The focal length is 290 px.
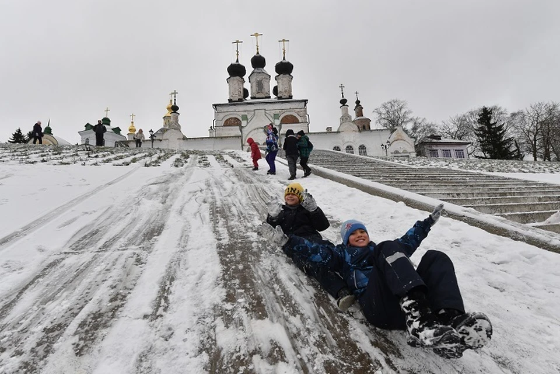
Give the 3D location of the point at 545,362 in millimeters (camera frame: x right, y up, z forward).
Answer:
(1614, -1061, 1733)

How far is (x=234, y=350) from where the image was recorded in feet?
5.71

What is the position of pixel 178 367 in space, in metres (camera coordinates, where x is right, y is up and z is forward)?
(-0.57, -1.02, 1.61)

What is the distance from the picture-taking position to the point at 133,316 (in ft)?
6.68

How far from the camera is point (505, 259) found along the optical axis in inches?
118

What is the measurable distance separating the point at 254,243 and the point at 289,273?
0.82 metres

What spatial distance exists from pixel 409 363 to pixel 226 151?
17.3 m

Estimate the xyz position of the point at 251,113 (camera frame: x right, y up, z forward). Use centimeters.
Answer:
(-420, 1087, 4238)

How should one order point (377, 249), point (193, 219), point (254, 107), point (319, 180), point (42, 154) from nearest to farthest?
point (377, 249)
point (193, 219)
point (319, 180)
point (42, 154)
point (254, 107)

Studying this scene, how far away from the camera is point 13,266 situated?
2.66 meters

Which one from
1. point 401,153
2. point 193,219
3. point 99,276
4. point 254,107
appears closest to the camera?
point 99,276

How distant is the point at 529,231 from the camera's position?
340 centimetres

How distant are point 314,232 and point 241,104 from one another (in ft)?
138

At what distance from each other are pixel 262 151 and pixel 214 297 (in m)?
15.3

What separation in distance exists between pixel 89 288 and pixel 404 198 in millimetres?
4843

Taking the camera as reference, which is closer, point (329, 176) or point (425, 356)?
point (425, 356)

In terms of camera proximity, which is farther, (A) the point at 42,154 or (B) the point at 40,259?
(A) the point at 42,154

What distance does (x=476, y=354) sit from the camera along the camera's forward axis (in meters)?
1.79

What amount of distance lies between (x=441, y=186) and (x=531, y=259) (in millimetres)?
4412

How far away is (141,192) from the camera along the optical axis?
582cm

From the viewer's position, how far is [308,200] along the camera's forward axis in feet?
11.2

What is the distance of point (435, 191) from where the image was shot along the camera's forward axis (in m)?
6.43

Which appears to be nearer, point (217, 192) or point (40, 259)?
point (40, 259)
